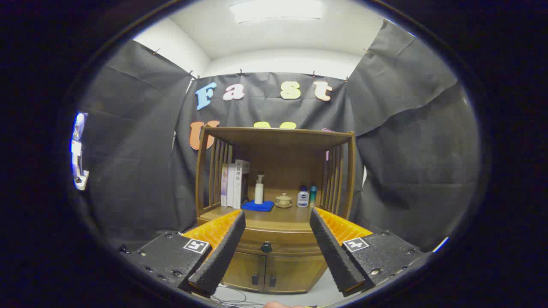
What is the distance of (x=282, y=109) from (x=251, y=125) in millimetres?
342

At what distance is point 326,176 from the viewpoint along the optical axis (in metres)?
0.723

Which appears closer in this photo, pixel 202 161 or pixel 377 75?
pixel 202 161

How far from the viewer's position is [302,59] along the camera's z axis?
1.468m

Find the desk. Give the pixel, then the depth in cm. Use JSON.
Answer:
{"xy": [282, 214], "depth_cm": 57.9}

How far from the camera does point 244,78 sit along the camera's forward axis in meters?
1.325

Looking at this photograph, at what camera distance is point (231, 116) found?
1.169 meters

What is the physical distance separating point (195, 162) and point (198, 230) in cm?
118.0

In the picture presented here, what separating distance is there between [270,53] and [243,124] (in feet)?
5.251

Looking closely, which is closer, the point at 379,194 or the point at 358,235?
the point at 358,235

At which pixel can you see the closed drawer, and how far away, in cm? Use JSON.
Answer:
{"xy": [274, 247], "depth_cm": 38.6}

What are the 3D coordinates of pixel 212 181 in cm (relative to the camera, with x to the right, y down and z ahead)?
(-28.5, 12.6, 54.1)

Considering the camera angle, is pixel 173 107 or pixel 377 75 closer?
pixel 377 75

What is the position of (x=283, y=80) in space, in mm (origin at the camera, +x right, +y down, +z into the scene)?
(64, -964, 1310)

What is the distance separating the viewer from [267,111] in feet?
3.994

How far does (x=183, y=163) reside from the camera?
1.055 metres

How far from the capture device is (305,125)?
1.173m

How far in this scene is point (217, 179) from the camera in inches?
23.72

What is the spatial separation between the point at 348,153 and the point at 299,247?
432 millimetres
